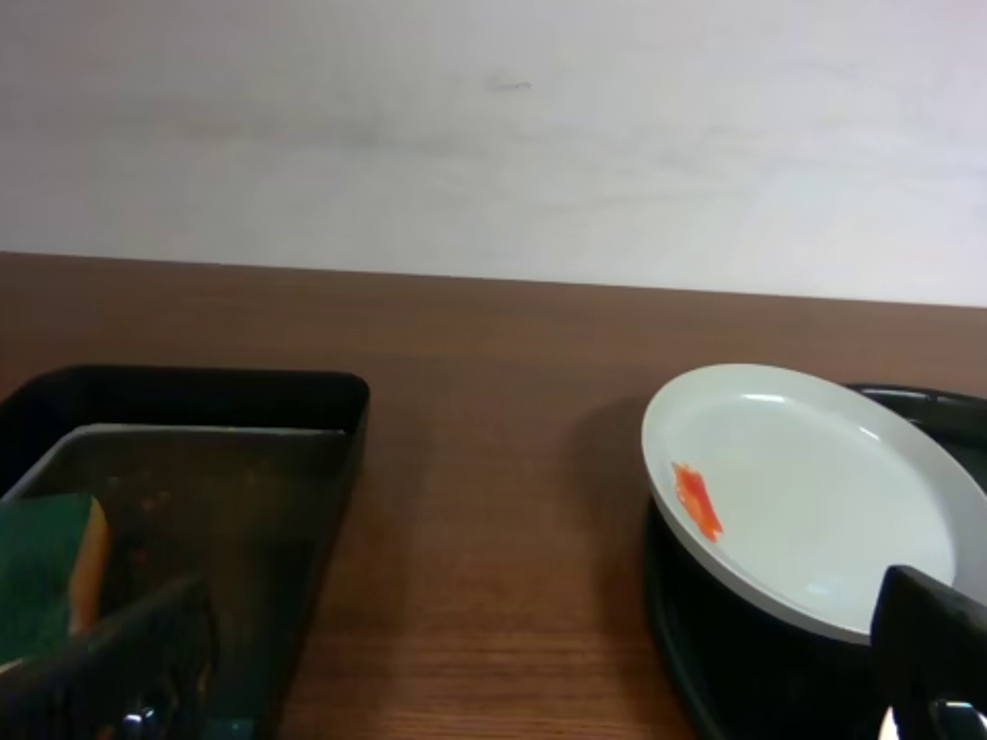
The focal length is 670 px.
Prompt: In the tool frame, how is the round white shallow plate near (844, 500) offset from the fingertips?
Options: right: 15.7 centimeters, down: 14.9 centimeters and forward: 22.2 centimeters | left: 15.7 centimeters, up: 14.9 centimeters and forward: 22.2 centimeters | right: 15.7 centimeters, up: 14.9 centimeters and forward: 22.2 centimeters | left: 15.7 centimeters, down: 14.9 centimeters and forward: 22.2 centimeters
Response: right: 15.7 centimeters, down: 14.9 centimeters and forward: 22.2 centimeters

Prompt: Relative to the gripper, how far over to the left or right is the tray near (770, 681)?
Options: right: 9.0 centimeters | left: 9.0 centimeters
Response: right: 9.0 centimeters

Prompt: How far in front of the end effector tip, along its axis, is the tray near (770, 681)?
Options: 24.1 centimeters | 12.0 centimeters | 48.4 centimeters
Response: 12.0 centimeters

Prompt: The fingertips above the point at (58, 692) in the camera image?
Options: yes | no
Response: yes

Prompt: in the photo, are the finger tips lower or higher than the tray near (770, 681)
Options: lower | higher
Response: higher

